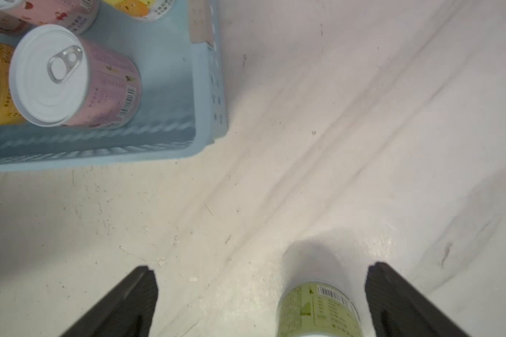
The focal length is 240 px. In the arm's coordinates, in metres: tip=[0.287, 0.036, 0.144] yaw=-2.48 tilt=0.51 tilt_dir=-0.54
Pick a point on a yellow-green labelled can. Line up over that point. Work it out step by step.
Yellow-green labelled can: at (319, 328)
Going straight down, the gripper lands at: (288, 199)
Offset right in the picture: about 0.026 m
Offset up in the picture: about -0.069 m
Picture right, in the arm's axes = (cos(yaw), sin(yaw)) = (cos(-2.48), sin(-2.48)) = (-0.789, -0.614)
Picture up, in the arm's axes = (-sin(yaw), cos(yaw)) = (0.614, -0.789)
Move = offset right * picture right + offset up * picture up = 0.026 * (-0.789, -0.614) + (-0.069) * (0.614, -0.789) = (-0.063, 0.038) m
Goal = tip + move = (0.287, 0.036) + (-0.063, 0.038) = (0.224, 0.074) m
Distance to move = sqrt((-0.063)^2 + 0.038^2) = 0.074 m
Lined up before moving (within 0.02 m)? 0.074 >= 0.02, so no
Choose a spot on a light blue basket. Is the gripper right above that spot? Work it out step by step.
Light blue basket: at (172, 47)
Going straight down, the gripper lands at: (288, 199)
Offset right in the picture: about -0.115 m
Offset up in the picture: about 0.135 m
Picture right, in the arm's axes = (cos(yaw), sin(yaw)) = (cos(-2.48), sin(-2.48)) = (-0.789, -0.614)
Picture up, in the arm's axes = (-sin(yaw), cos(yaw)) = (0.614, -0.789)
Move = offset right * picture right + offset up * picture up = -0.115 * (-0.789, -0.614) + 0.135 * (0.614, -0.789) = (0.174, -0.036) m
Goal = tip + move = (0.287, 0.036) + (0.174, -0.036) = (0.461, 0.000) m
Distance to move = sqrt(0.174^2 + (-0.036)^2) = 0.178 m
Lined up (within 0.02 m)? 0.178 >= 0.02, so no
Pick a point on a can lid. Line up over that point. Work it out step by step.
Can lid: at (48, 74)
Going straight down, the gripper lands at: (288, 199)
Offset right in the picture: about -0.188 m
Offset up in the picture: about 0.098 m
Picture right, in the arm's axes = (cos(yaw), sin(yaw)) = (cos(-2.48), sin(-2.48)) = (-0.789, -0.614)
Picture up, in the arm's axes = (-sin(yaw), cos(yaw)) = (0.614, -0.789)
Move = offset right * picture right + offset up * picture up = -0.188 * (-0.789, -0.614) + 0.098 * (0.614, -0.789) = (0.209, 0.038) m
Goal = tip + move = (0.287, 0.036) + (0.209, 0.038) = (0.496, 0.074) m
Distance to move = sqrt(0.209^2 + 0.038^2) = 0.212 m
Lined up before moving (within 0.02 m)? 0.212 >= 0.02, so no
